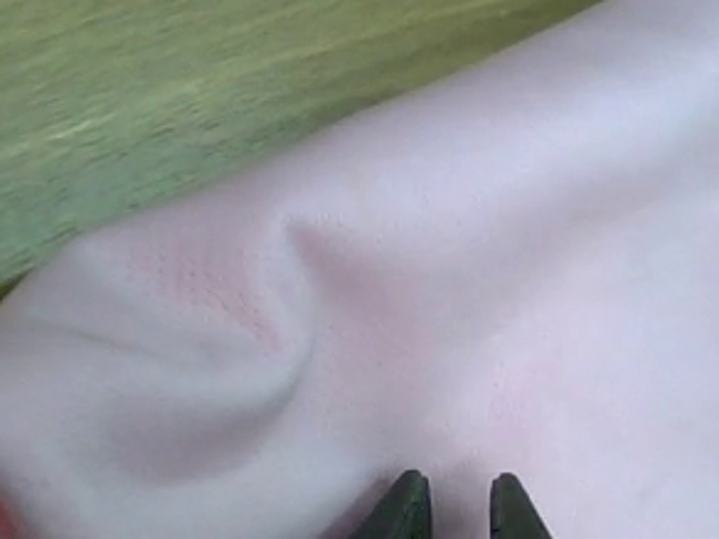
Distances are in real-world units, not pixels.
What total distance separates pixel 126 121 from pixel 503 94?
64 mm

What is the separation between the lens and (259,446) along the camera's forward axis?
5.49 inches

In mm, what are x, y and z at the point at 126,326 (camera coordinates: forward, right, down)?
(130, -30, 8)

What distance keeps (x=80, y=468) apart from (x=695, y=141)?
0.140m

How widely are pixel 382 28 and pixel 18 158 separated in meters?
0.070

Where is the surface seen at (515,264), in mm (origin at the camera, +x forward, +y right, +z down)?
(170, 28, -1)

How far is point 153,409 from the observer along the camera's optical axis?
128mm

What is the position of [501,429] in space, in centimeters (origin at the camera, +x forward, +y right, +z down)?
(16.6, 2.5, 2.8)

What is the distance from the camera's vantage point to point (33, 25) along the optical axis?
0.144 metres

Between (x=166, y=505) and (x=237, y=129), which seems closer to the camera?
(x=166, y=505)

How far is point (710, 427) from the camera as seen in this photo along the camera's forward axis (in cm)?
19.5

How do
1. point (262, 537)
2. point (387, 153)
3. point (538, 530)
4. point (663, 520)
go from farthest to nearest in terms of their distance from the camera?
point (663, 520), point (387, 153), point (262, 537), point (538, 530)

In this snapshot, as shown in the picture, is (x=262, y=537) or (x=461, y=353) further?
(x=461, y=353)

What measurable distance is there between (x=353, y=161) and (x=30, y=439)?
0.210 ft

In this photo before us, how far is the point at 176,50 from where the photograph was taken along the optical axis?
0.155 m

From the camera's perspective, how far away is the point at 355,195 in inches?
5.95

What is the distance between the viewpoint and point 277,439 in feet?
0.465

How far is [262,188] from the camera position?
14.6 cm

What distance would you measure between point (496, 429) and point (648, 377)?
4.1cm

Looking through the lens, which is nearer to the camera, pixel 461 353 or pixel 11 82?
pixel 11 82

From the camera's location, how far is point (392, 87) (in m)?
0.178

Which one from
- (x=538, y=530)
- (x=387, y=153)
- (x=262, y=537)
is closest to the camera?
(x=538, y=530)
